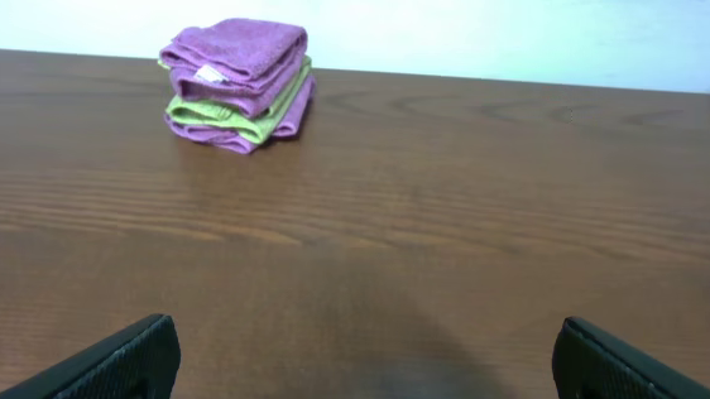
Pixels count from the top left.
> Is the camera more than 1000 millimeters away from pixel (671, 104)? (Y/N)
N
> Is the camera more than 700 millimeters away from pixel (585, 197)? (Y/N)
N
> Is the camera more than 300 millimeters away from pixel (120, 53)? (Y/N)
Y
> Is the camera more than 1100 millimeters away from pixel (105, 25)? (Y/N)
N
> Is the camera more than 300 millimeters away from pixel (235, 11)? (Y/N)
Y
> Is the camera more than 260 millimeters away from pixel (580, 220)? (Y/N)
Y
